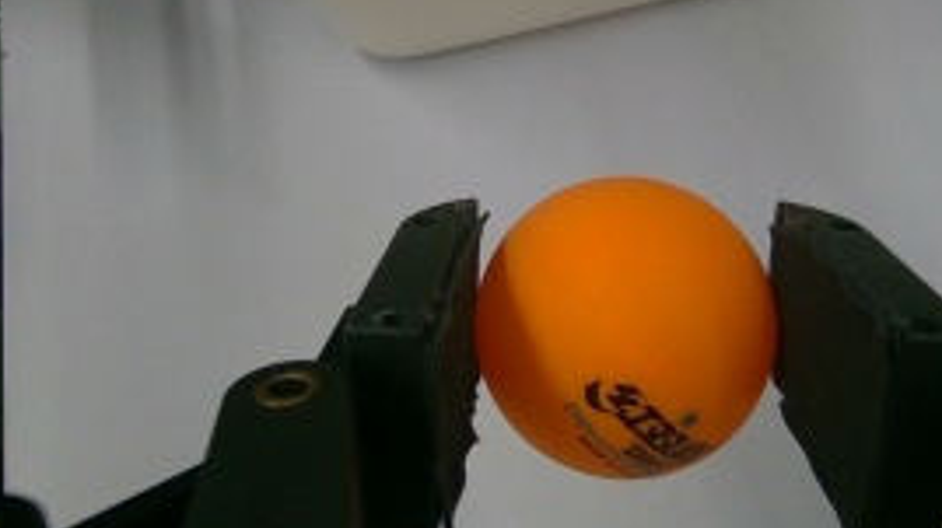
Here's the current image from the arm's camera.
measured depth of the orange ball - 8.2 centimeters
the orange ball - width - 3.6 centimeters
